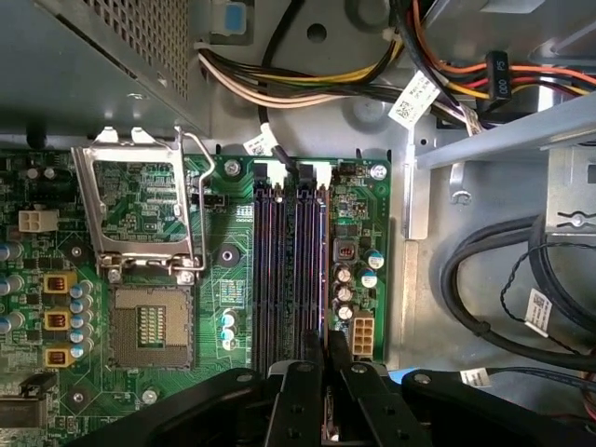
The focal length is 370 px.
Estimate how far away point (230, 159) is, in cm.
17.9
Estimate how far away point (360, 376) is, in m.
0.11
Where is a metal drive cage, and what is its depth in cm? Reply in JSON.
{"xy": [504, 139], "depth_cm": 10.8}
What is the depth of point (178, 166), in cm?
15.9
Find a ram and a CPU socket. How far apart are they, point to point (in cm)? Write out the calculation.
Ram: at (324, 269), depth ≈ 17.4 cm
CPU socket: at (148, 320), depth ≈ 18.4 cm
Offset in the image plane ≈ 9.2 cm
Depth offset = 18.4 − 17.4 = 1.0 cm
Straight-line distance = √(offset in the image plane² + depth offset²) = √(9.2² + 1.0²) = 9.3 cm
